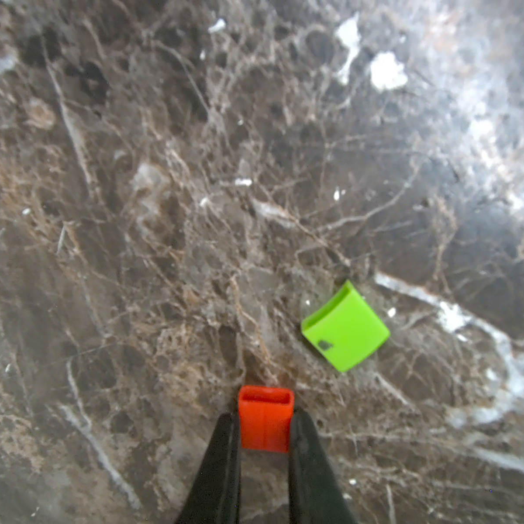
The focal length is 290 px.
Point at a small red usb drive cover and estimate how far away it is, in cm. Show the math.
Pixel: (266, 423)
Opposite edges: (240, 416), (290, 421)
Size in the image = sqrt((290 - 240)^2 + (421 - 416)^2) = 50 px
Actual size ≈ 1.6 cm
Depth = focal length * actual size / size in the image = 290 * 1.6 / 50 = 9.3 cm
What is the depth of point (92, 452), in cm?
11.0
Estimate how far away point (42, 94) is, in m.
0.08
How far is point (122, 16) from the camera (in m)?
0.08
